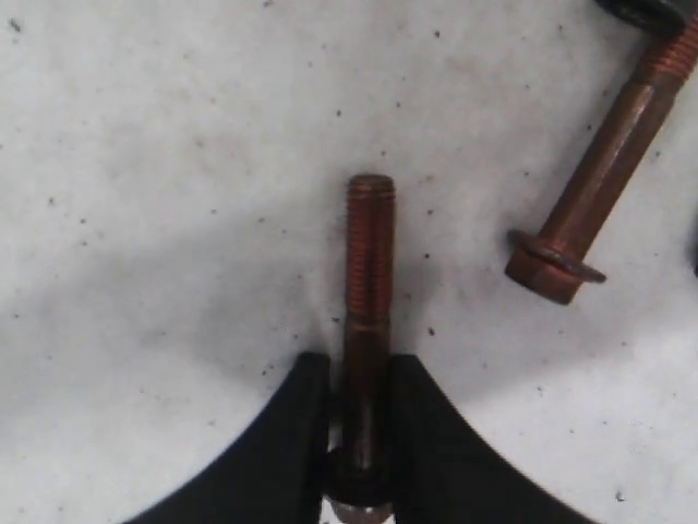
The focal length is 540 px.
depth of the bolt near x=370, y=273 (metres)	0.103
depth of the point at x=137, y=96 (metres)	0.091
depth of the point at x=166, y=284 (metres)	0.104
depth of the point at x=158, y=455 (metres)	0.117
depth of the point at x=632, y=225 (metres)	0.118
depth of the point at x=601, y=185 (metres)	0.102
